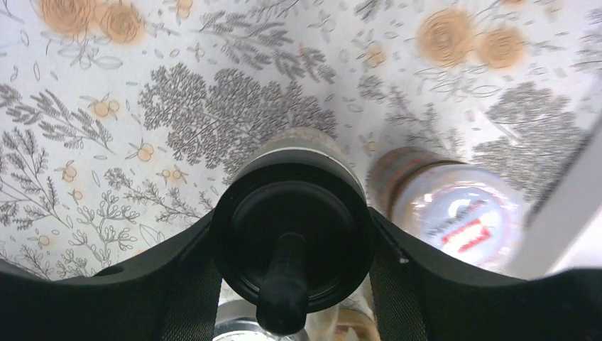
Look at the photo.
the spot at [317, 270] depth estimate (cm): 11.1
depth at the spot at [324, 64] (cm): 22.6
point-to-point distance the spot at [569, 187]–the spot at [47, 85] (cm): 40.9
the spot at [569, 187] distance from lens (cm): 22.7
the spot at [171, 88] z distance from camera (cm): 23.4
